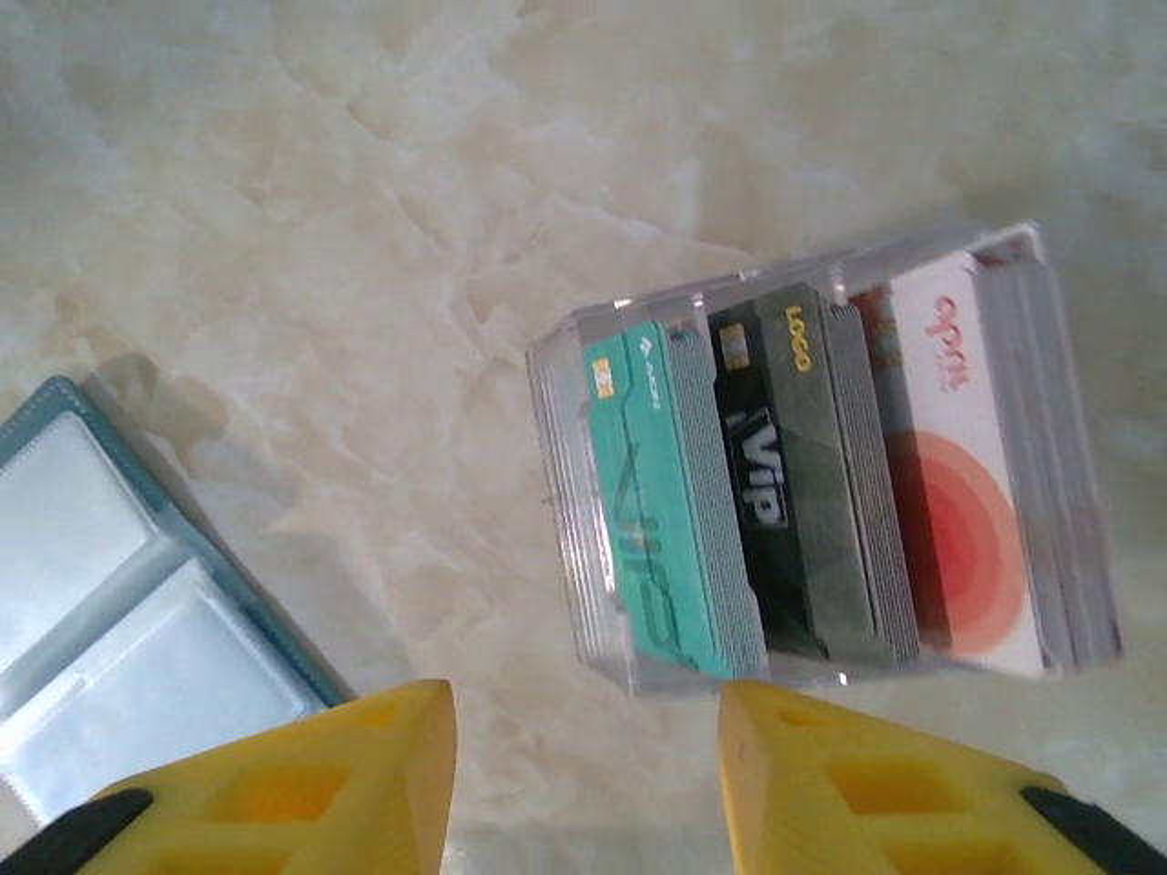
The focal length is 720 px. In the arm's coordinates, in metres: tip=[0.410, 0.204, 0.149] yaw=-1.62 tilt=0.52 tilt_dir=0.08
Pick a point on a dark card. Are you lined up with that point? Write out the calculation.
Dark card: pixel (784, 485)
Going straight down, the gripper lands at: (613, 592)
Error right in the image ≈ 0.044 m
Error up in the image ≈ 0.030 m
Image right, in the arm's axes = (cos(yaw), sin(yaw)) = (cos(-1.62), sin(-1.62)) = (-0.049, -0.999)
Image up, in the arm's axes = (-sin(yaw), cos(yaw)) = (0.999, -0.049)
Move = error right × image right + error up × image up = 0.044 × (-0.049, -0.999) + 0.030 × (0.999, -0.049) = (0.028, -0.045) m
New position = tip + move = (0.410, 0.204) + (0.028, -0.045) = (0.438, 0.159) m
Length of the move = √(0.028² + (-0.045)²) = 0.053 m
Lined up (within 0.02 m)? 0.053 ≥ 0.02, so no
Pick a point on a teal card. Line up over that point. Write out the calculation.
Teal card: pixel (648, 529)
Going straight down, the gripper lands at: (613, 592)
Error right in the image ≈ 0.009 m
Error up in the image ≈ 0.018 m
Image right, in the arm's axes = (cos(yaw), sin(yaw)) = (cos(-1.62), sin(-1.62)) = (-0.049, -0.999)
Image up, in the arm's axes = (-sin(yaw), cos(yaw)) = (0.999, -0.049)
Move = error right × image right + error up × image up = 0.009 × (-0.049, -0.999) + 0.018 × (0.999, -0.049) = (0.018, -0.010) m
New position = tip + move = (0.410, 0.204) + (0.018, -0.010) = (0.428, 0.194) m
Length of the move = √(0.018² + (-0.010)²) = 0.021 m
Lined up already (within 0.02 m)? 0.021 ≥ 0.02, so no
